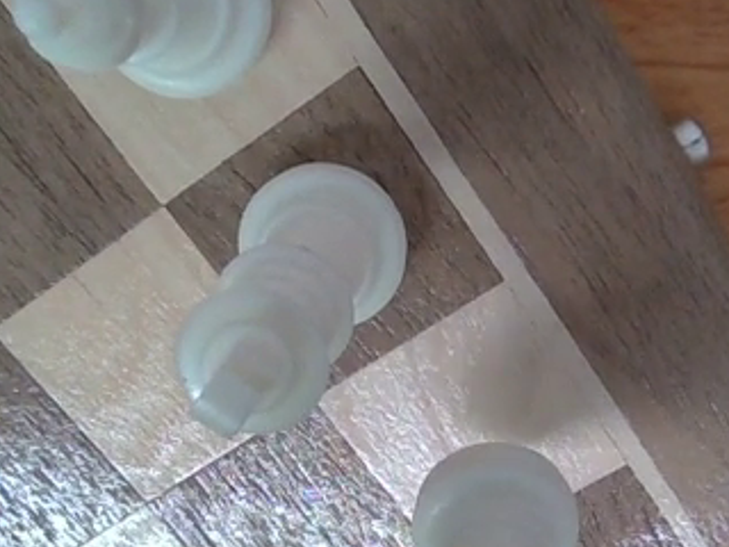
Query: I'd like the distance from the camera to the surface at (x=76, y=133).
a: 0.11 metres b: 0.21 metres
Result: a: 0.11 metres
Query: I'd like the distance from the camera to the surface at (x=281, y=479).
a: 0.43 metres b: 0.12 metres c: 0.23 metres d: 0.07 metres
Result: b: 0.12 metres
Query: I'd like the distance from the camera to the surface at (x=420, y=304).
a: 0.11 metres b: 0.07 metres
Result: a: 0.11 metres
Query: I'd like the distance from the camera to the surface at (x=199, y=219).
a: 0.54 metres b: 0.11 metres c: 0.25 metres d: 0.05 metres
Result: b: 0.11 metres
